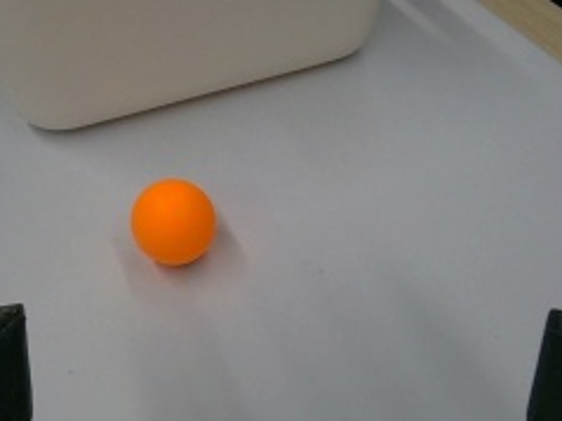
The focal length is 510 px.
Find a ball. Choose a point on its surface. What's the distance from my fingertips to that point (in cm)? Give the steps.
Where the fingertips would meet: pixel (267, 312), depth ~ 11.2 cm
Ball: pixel (172, 219), depth ~ 22.4 cm
Forward = object depth - fingertip depth = 22.4 - 11.2 = 11.2 cm
Right of the fingertips ~ -3.3 cm
Down from the fingertips ~ -3.4 cm
Straight-line distance = sqrt(forward**2 + right**2 + down**2) = sqrt(11.2**2 + (-3.3)**2 + (-3.4)**2) = 12.2 cm
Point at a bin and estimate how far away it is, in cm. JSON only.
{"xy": [165, 45], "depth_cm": 27.8}
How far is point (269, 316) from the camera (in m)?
0.235
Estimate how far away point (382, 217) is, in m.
0.269
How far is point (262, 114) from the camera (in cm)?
31.6
